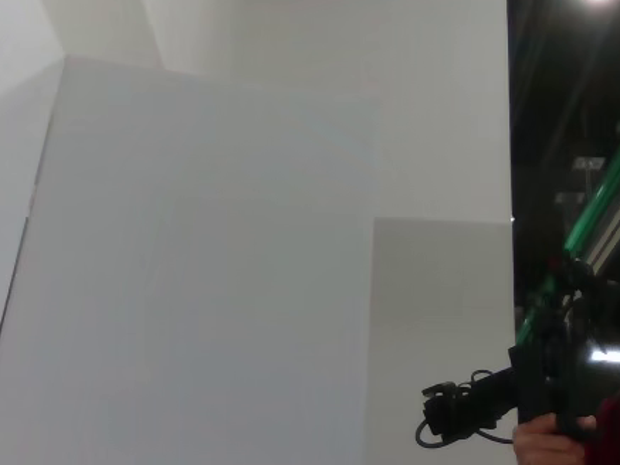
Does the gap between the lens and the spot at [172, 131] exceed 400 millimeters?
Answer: yes
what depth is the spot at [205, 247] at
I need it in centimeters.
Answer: 96.3 centimeters
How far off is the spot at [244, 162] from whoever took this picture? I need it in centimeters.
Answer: 102.1 centimeters
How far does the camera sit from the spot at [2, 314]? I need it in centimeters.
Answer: 88.7 centimeters
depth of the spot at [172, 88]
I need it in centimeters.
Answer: 105.5 centimeters
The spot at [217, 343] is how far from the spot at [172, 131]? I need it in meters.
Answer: 0.273 meters
